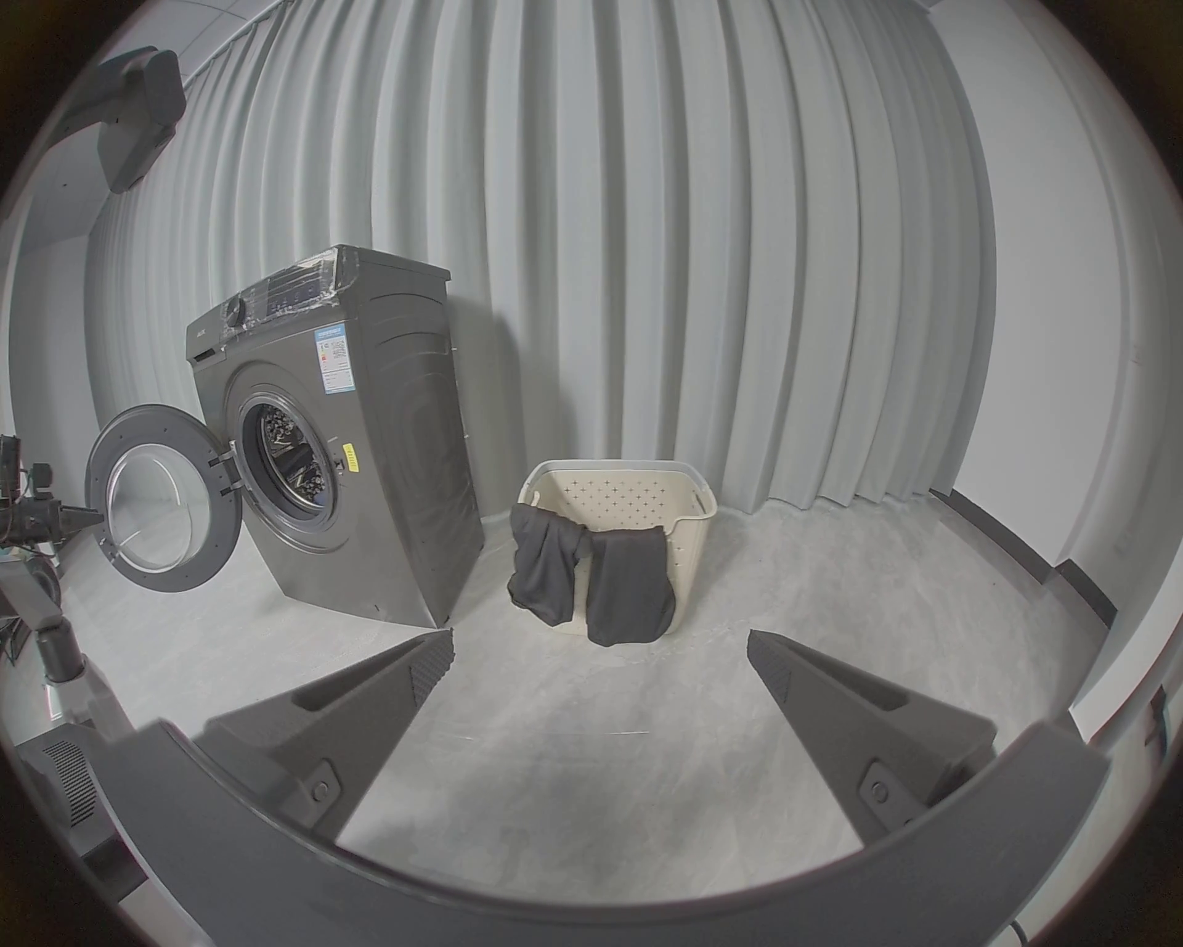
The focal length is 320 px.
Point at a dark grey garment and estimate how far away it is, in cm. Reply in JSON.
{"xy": [630, 593], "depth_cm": 56.7}
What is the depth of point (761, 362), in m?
0.941
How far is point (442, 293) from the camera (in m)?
0.690
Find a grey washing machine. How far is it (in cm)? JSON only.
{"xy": [330, 439], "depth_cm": 49.0}
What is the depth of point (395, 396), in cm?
54.8
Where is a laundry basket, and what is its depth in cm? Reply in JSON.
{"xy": [601, 494], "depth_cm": 81.2}
